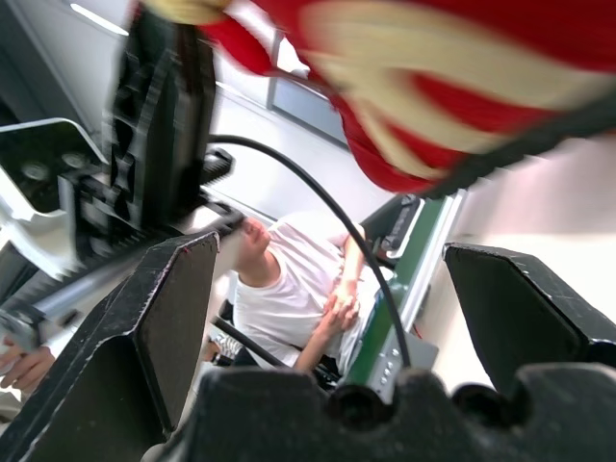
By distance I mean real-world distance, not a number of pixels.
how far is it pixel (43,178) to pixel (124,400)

12.7 cm

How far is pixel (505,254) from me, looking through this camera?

7.9 cm

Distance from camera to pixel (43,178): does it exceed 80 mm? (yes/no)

Yes

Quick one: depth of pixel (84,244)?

15.2 cm

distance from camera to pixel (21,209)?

15.0 cm

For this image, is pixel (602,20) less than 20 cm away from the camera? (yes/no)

Yes

